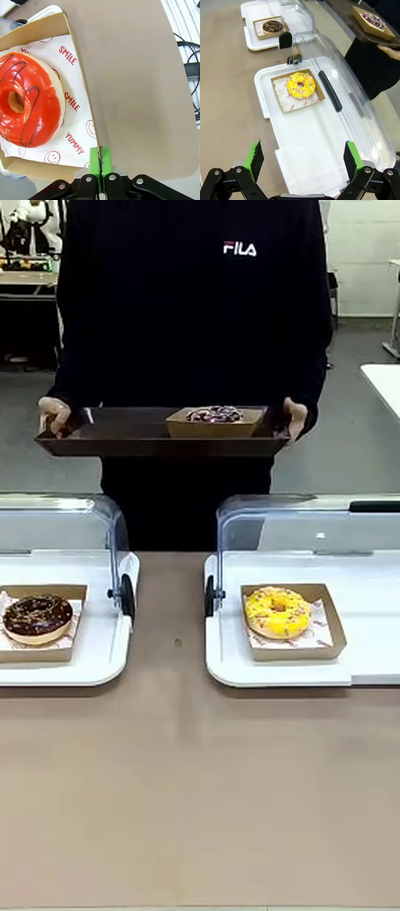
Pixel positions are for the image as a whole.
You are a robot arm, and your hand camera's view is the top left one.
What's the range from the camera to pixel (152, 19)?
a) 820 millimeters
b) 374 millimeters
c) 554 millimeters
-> b
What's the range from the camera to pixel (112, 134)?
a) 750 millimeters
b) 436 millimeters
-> b
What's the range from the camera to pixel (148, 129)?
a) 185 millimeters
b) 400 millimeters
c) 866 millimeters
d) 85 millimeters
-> b
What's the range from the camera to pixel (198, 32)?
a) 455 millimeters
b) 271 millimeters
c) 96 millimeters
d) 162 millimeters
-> a
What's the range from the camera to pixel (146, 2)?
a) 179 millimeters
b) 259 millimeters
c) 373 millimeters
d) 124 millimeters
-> c
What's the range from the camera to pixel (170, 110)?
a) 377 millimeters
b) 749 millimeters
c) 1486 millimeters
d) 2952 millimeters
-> a
